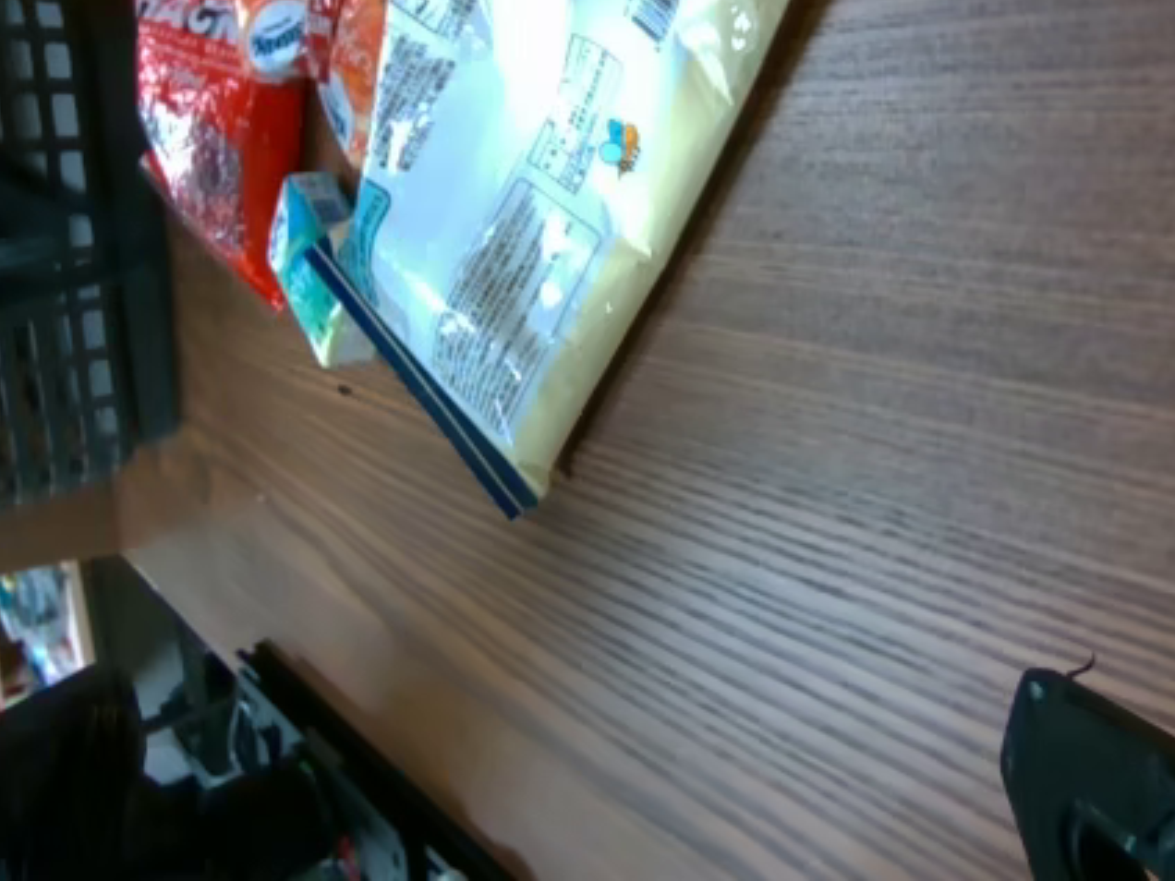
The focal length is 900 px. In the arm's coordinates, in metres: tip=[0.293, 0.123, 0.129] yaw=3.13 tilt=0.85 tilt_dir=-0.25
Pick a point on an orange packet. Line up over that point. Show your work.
Orange packet: at (350, 87)
Spot straight below the gripper: (1078, 437)
Gap right in the image ≈ -0.245 m
Gap up in the image ≈ 0.078 m
Image right, in the arm's axes = (cos(yaw), sin(yaw)) = (cos(3.13), sin(3.13)) = (-1.000, 0.012)
Image up, in the arm's axes = (-sin(yaw), cos(yaw)) = (-0.012, -1.000)
Move = gap right * image right + gap up * image up = -0.245 * (-1.000, 0.012) + 0.078 * (-0.012, -1.000) = (0.244, -0.081) m
Target = tip + move = (0.293, 0.123) + (0.244, -0.081) = (0.537, 0.042) m
Distance to move = sqrt(0.244^2 + (-0.081)^2) = 0.257 m
Lined up already (within 0.02 m)? 0.257 >= 0.02, so no
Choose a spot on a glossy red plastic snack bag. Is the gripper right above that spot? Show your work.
Glossy red plastic snack bag: at (223, 117)
Spot straight below the gripper: (1078, 437)
Gap right in the image ≈ -0.360 m
Gap up in the image ≈ 0.071 m
Image right, in the arm's axes = (cos(yaw), sin(yaw)) = (cos(3.13), sin(3.13)) = (-1.000, 0.012)
Image up, in the arm's axes = (-sin(yaw), cos(yaw)) = (-0.012, -1.000)
Move = gap right * image right + gap up * image up = -0.360 * (-1.000, 0.012) + 0.071 * (-0.012, -1.000) = (0.359, -0.075) m
Target = tip + move = (0.293, 0.123) + (0.359, -0.075) = (0.652, 0.048) m
Distance to move = sqrt(0.359^2 + (-0.075)^2) = 0.367 m
Lined up (within 0.02 m)? 0.367 >= 0.02, so no
